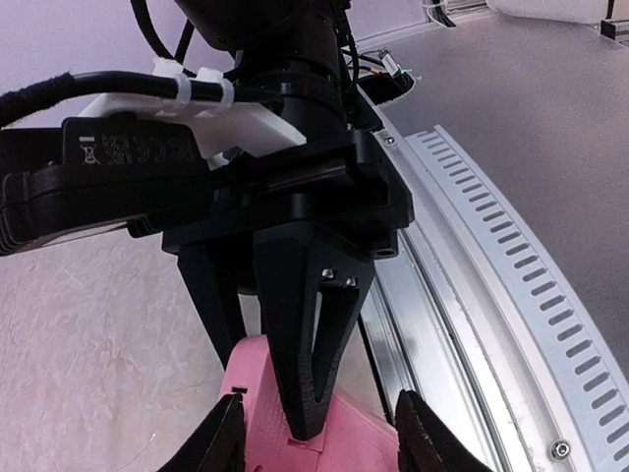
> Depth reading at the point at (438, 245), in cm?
approximately 22.3 centimetres
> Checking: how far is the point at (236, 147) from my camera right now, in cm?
approximately 11.4 centimetres
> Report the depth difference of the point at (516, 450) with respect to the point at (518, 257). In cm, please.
approximately -6.8 centimetres
